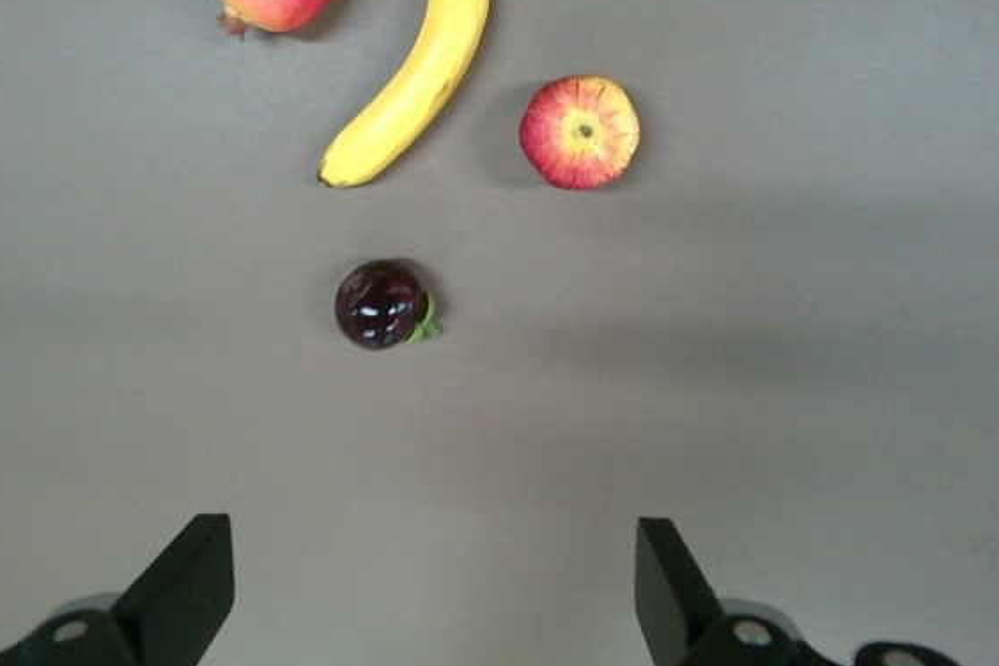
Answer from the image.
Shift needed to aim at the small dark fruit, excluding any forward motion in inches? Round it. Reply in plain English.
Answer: 2 inches left and 1 inch up, then it's aligned.
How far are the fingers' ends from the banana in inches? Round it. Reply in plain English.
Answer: That's about 13 inches.
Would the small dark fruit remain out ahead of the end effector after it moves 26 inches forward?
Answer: No
